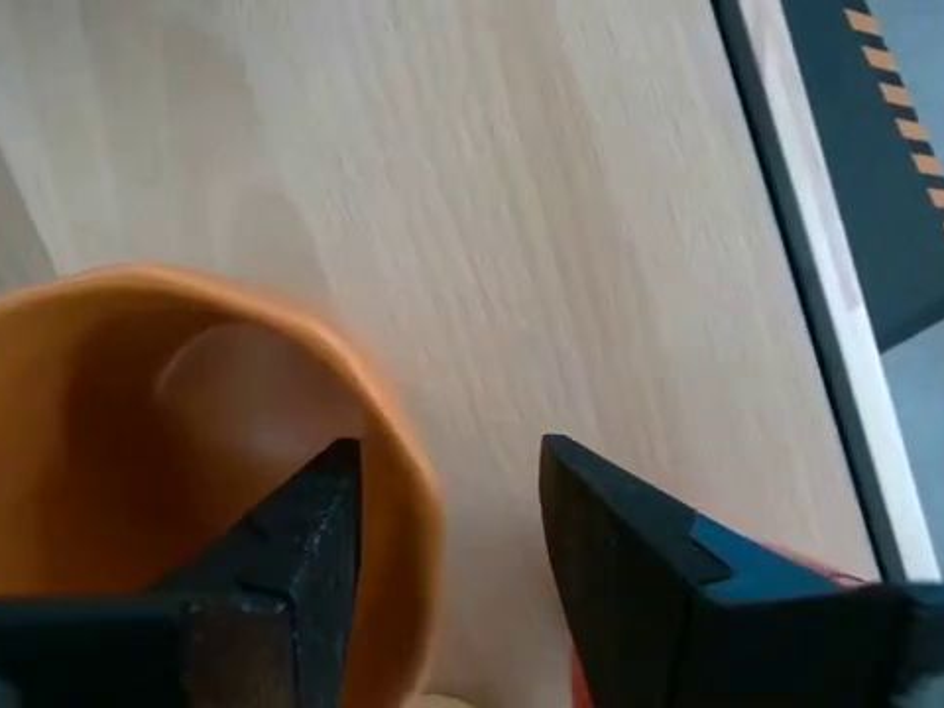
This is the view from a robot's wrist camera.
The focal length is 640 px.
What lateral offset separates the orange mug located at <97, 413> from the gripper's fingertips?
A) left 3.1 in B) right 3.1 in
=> A
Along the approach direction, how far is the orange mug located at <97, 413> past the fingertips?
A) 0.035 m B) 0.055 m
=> A
